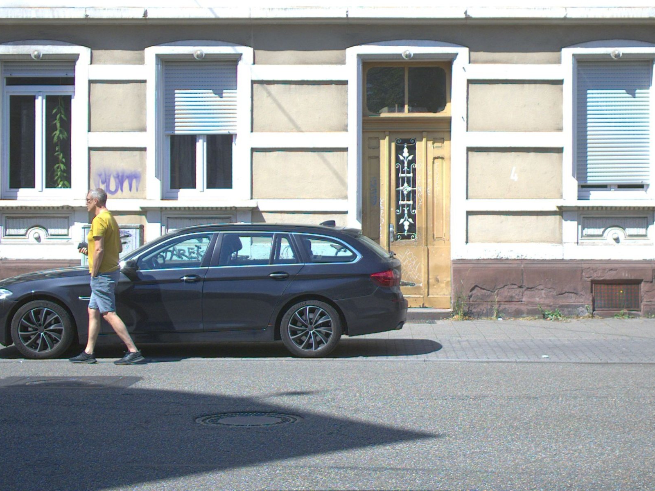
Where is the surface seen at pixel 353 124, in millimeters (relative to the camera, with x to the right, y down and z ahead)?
(367, -1734, 20210)

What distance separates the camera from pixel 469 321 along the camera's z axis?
64.7ft

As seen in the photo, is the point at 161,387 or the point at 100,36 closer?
the point at 161,387

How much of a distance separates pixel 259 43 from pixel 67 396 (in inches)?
375

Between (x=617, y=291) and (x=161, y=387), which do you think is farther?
(x=617, y=291)

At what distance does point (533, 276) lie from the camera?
20006 millimetres

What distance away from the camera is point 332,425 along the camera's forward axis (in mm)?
10023

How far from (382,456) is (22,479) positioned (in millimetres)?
2176

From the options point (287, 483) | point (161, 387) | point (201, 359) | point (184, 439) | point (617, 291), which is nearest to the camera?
point (287, 483)

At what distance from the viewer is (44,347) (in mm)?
15558

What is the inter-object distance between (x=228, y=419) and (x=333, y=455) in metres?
1.78

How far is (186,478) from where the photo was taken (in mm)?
8140

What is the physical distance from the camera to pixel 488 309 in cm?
2005

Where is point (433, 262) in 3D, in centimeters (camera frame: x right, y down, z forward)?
(155, 25, 2049)

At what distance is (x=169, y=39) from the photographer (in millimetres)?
20312

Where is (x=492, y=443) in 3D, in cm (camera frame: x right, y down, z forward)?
(108, 128, 915)

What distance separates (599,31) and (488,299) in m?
4.14

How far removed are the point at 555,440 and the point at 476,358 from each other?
6.29 metres

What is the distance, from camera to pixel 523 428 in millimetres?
9809

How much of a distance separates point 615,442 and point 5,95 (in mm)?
13353

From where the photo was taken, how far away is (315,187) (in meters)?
20.3

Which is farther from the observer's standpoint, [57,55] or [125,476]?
[57,55]

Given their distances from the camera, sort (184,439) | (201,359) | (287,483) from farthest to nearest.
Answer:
1. (201,359)
2. (184,439)
3. (287,483)
